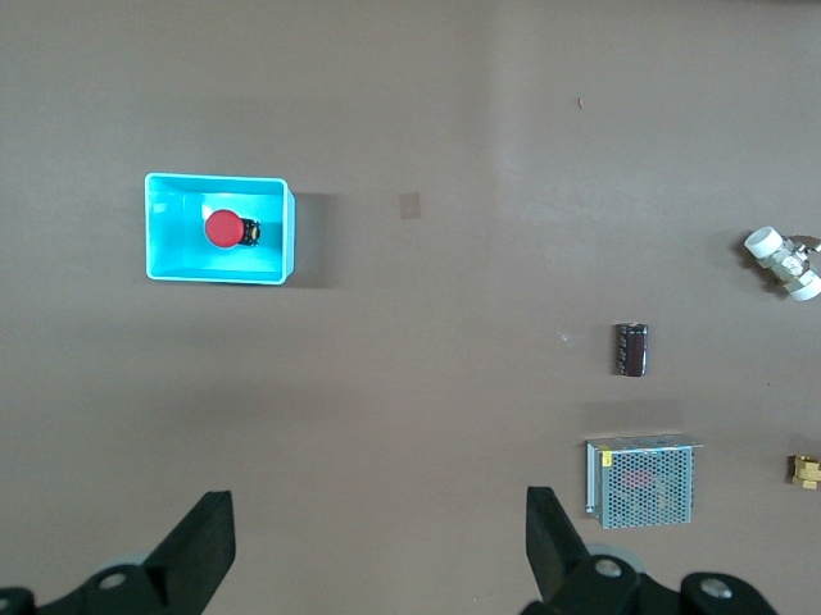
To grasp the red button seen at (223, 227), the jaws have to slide left.
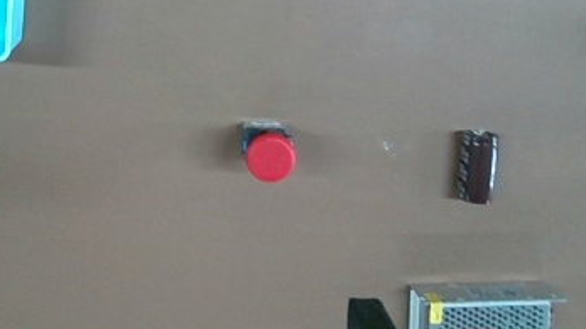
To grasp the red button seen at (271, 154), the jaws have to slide right.
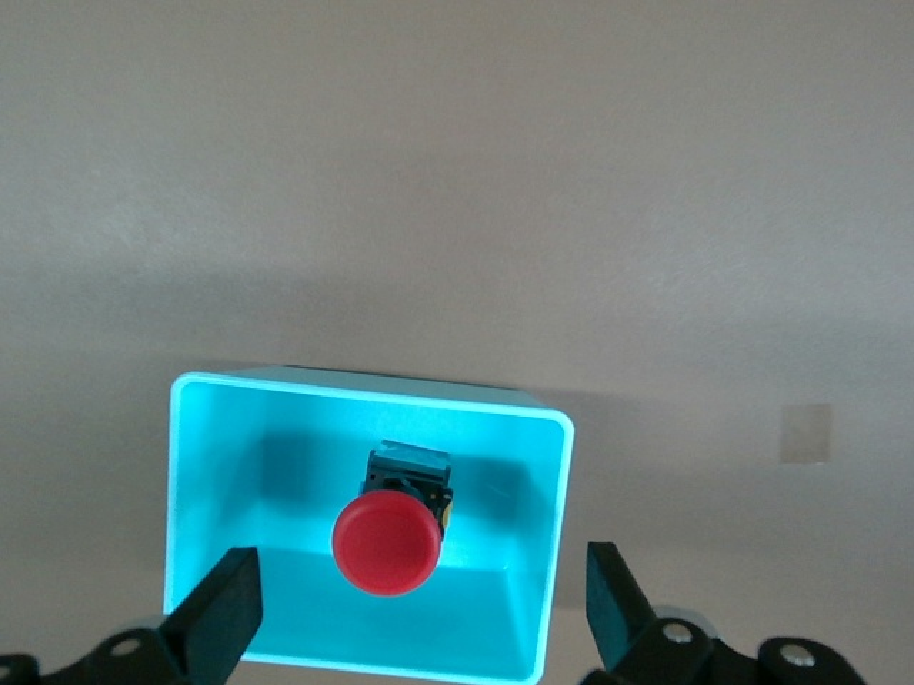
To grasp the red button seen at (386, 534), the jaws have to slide left.
